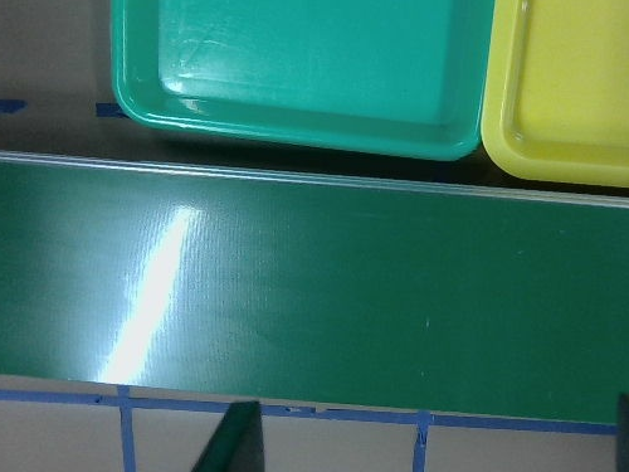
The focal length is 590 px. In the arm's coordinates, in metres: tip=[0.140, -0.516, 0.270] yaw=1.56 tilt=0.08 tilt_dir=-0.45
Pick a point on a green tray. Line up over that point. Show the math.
Green tray: at (293, 20)
Where the gripper would land: (424, 233)
Error right in the image ≈ -0.085 m
Error up in the image ≈ 0.135 m
Image right, in the arm's axes = (cos(yaw), sin(yaw)) = (cos(1.56), sin(1.56)) = (0.011, 1.000)
Image up, in the arm's axes = (-sin(yaw), cos(yaw)) = (-1.000, 0.011)
Move = error right · image right + error up · image up = -0.085 · (0.011, 1.000) + 0.135 · (-1.000, 0.011) = (-0.136, -0.084) m
Goal = tip + move = (0.140, -0.516) + (-0.136, -0.084) = (0.004, -0.600) m
Length of the move = √((-0.136)² + (-0.084)²) = 0.160 m
Lined up before moving (within 0.02 m)? 0.160 ≥ 0.02, so no
